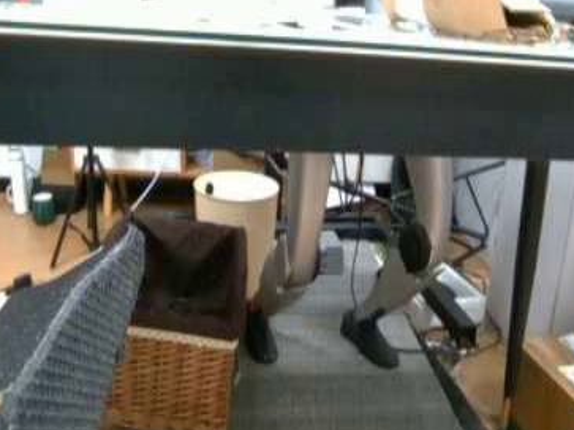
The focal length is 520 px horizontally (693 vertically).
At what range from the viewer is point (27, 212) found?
7.801 ft

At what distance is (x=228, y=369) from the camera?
40.35 inches

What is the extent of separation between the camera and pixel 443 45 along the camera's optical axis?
0.27m

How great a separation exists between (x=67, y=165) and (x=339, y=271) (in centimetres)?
134.1

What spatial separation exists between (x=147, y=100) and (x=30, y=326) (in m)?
0.20

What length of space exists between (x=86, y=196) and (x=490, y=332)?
5.963ft

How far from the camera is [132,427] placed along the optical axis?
1061 mm

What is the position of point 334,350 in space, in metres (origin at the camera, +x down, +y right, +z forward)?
(0.268, 0.128, 1.353)

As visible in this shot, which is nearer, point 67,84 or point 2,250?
point 67,84

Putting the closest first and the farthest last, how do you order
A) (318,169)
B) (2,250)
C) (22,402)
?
(22,402) → (318,169) → (2,250)

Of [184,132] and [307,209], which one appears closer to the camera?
[184,132]

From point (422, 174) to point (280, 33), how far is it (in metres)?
0.89

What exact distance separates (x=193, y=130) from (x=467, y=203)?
2.08 meters

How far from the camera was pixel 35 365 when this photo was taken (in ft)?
0.21

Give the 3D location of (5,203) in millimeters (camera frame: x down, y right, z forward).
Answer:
(-41, -1316, 2463)

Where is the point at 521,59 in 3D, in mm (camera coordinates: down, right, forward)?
(-63, 126, 272)

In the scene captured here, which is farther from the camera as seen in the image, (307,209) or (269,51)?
(307,209)

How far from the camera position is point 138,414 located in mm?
1054

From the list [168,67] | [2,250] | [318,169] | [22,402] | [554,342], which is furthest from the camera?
[2,250]

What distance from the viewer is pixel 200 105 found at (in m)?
0.27

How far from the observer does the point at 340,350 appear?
1355 millimetres

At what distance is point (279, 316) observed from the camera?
147.9cm

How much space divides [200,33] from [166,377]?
33.86 inches
